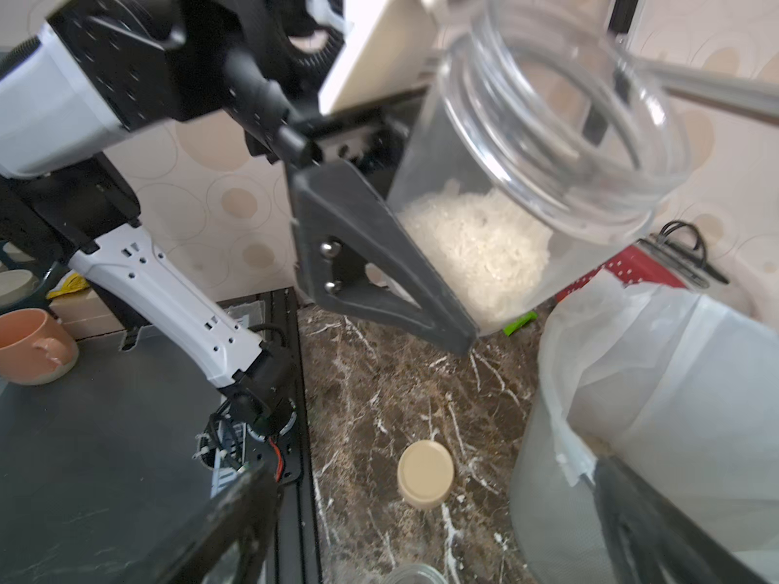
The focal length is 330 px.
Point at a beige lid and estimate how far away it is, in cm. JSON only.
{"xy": [424, 467], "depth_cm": 46.9}
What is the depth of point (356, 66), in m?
0.121
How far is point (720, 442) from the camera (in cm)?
35.9
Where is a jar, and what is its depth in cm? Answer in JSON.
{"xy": [548, 151], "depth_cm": 7.9}
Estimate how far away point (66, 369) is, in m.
0.563
